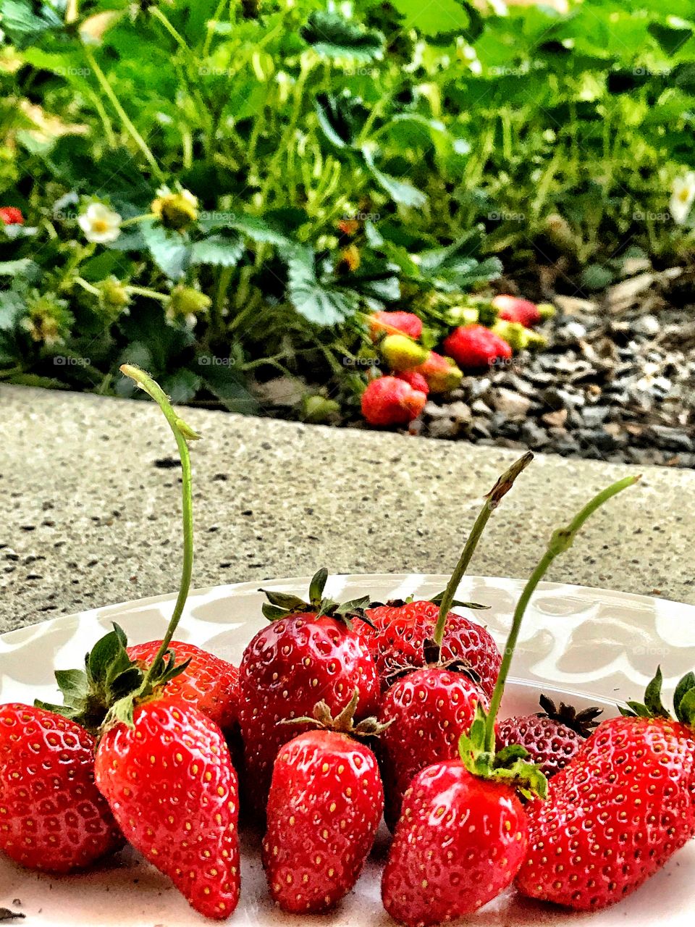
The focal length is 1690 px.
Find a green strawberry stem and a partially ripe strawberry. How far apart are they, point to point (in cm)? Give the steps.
Green strawberry stem: at (187, 502), depth ≈ 28.7 cm
Partially ripe strawberry: at (176, 799), depth ≈ 28.9 cm
Difference across the image ≈ 5.1 cm
Depth difference = 28.9 − 28.7 = 0.2 cm
Total distance = √(difference across the image² + depth difference²) = √(5.1² + 0.2²) = 5.1 cm
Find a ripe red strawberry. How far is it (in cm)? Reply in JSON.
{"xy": [298, 676], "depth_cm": 30.5}
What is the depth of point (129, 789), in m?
0.288
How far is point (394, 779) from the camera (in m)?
0.309
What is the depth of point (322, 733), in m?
0.297
